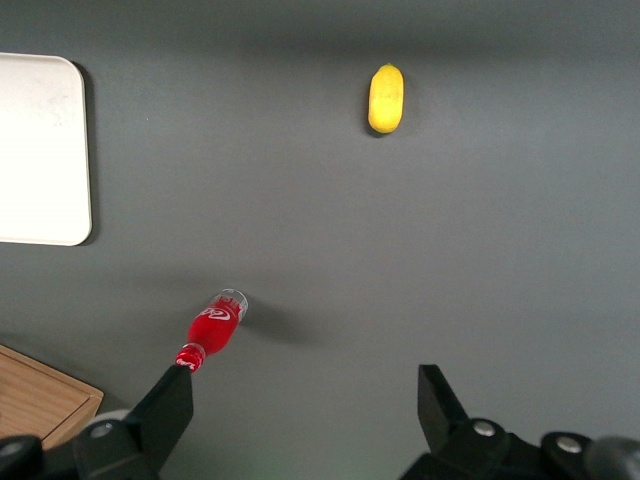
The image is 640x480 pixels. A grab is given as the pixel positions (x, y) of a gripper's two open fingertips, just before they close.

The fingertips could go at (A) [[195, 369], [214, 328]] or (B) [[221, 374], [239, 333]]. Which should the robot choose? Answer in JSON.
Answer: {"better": "A", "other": "misses"}

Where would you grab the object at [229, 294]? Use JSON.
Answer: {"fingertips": [[182, 333], [217, 356]]}

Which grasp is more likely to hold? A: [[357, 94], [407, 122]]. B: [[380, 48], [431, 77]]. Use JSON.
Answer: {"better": "A", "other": "misses"}

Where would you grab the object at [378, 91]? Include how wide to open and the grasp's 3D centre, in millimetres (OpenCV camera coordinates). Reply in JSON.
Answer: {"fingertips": [[361, 100], [406, 100]], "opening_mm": 63, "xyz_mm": [82, -193, 532]}

